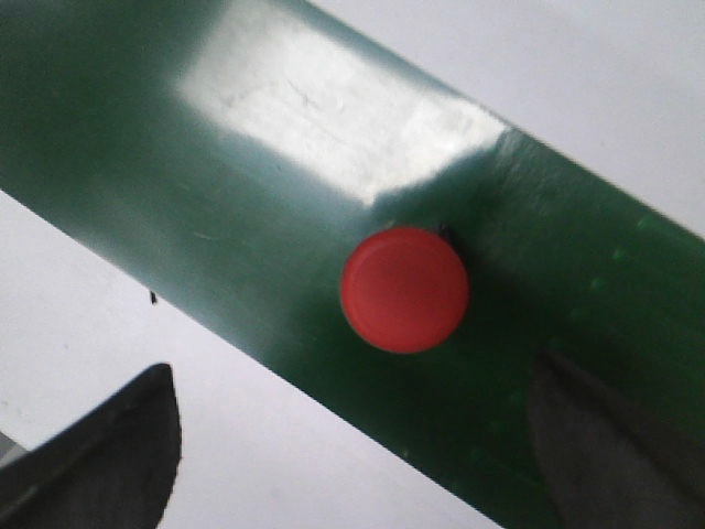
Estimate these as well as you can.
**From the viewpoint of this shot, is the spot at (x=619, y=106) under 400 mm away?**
yes

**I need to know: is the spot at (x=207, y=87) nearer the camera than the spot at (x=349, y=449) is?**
yes

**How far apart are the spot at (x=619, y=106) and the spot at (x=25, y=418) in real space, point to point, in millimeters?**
383 mm

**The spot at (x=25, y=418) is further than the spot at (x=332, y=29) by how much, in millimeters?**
113 mm

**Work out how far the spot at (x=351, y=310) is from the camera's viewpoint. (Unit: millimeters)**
170 mm

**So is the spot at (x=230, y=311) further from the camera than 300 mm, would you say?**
no

